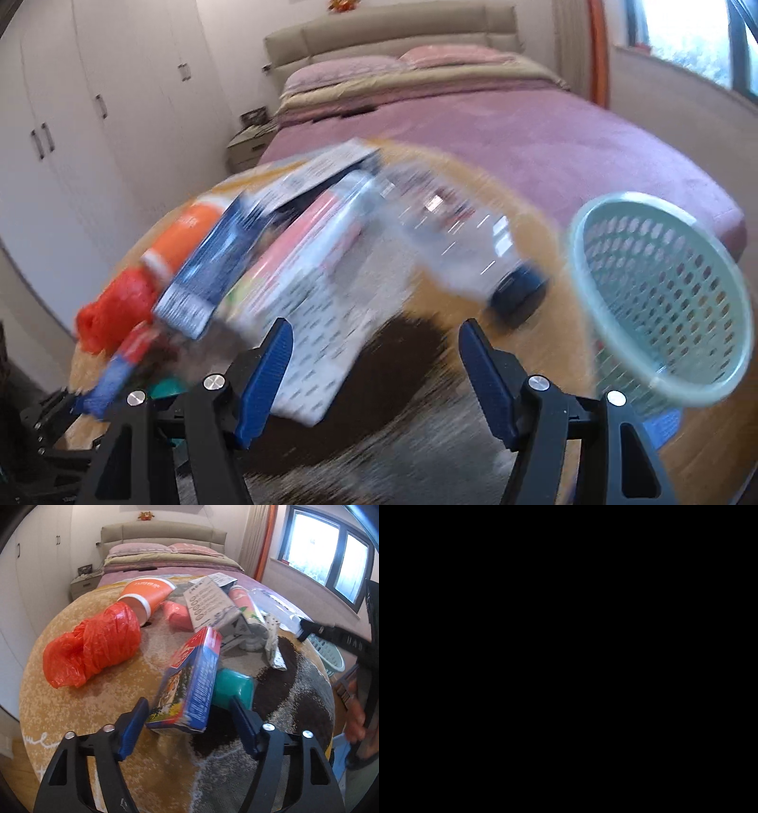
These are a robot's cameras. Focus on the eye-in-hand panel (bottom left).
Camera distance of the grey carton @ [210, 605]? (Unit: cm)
16.0cm
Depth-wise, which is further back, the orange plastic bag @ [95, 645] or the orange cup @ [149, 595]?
the orange cup
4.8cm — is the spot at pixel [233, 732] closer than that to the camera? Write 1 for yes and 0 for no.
0
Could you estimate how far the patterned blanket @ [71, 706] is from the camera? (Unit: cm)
10.9cm
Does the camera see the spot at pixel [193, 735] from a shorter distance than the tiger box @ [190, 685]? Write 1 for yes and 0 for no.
0
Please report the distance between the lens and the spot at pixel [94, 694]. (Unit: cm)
12.5cm
